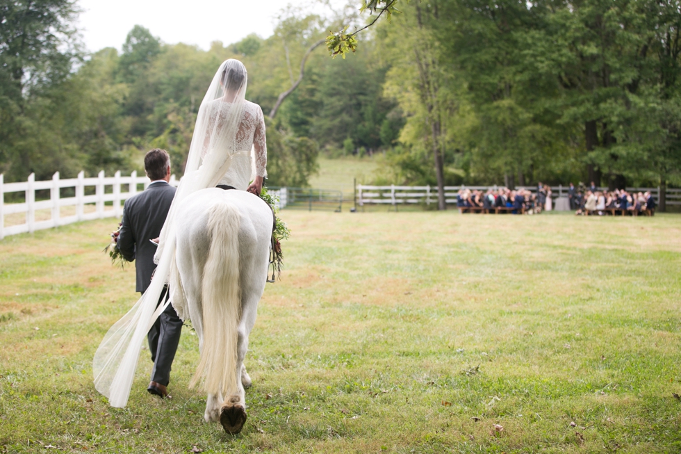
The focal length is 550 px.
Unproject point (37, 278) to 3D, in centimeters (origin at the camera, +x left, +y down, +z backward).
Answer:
(523, 89, -952)

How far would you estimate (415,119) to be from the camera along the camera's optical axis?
1291 inches

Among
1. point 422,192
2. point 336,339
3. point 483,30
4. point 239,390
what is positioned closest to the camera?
point 239,390

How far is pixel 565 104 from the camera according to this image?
97.2ft

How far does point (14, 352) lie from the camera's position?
5.55 meters

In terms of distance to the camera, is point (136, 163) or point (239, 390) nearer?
point (239, 390)

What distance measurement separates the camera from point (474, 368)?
16.8 ft

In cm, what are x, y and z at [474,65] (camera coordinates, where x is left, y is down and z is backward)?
(-755, -905, -3092)

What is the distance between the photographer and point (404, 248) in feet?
46.1

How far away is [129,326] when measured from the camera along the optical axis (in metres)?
4.41

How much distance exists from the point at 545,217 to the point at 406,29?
13804mm

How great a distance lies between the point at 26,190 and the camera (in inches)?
563

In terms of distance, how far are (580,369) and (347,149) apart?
2380 inches

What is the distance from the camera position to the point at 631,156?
27.4 meters

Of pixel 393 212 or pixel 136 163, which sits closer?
pixel 393 212

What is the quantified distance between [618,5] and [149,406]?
30.4 meters

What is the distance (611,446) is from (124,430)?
3.28 metres

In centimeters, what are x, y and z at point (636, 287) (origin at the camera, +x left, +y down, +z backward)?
(-476, 97, -887)

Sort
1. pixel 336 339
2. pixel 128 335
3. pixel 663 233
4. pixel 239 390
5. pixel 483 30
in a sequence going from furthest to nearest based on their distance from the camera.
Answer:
pixel 483 30
pixel 663 233
pixel 336 339
pixel 128 335
pixel 239 390

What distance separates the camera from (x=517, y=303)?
802 cm

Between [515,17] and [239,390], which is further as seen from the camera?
[515,17]

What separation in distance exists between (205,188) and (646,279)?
8.38m

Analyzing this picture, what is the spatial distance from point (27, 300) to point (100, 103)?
31828 millimetres
